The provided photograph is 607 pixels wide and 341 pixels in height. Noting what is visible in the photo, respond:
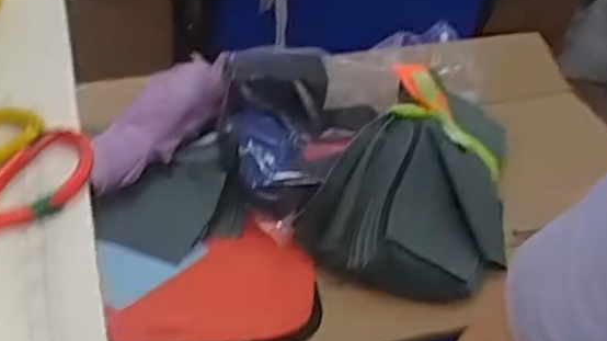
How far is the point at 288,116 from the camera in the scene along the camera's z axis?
802mm

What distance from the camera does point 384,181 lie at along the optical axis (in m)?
0.733

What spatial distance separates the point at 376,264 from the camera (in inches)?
28.46

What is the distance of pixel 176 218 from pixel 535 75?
522 mm

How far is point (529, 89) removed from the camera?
0.980 meters

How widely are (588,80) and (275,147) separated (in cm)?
128.5

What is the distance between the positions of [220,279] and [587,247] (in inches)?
16.92

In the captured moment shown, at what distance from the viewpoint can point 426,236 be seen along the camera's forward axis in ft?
2.383

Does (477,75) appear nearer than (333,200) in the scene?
No

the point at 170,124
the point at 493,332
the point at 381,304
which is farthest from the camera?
the point at 170,124

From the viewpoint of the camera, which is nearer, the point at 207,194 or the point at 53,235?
the point at 53,235

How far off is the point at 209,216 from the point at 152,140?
0.362 ft

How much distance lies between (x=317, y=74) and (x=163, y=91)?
0.565ft

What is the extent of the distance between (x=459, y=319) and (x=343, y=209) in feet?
0.484

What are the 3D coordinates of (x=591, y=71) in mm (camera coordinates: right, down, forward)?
(692, -237, 1837)

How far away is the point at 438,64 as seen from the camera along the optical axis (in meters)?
0.978

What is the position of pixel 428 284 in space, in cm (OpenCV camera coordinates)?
(12.0, 10.9, 72.3)

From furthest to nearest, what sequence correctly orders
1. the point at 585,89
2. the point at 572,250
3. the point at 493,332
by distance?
the point at 585,89
the point at 493,332
the point at 572,250

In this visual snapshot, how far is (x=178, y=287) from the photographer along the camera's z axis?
702 mm

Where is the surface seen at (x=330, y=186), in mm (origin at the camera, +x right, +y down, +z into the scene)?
(26, 16, 742)

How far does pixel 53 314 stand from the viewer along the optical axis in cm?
39.7

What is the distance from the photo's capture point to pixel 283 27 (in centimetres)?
159.0
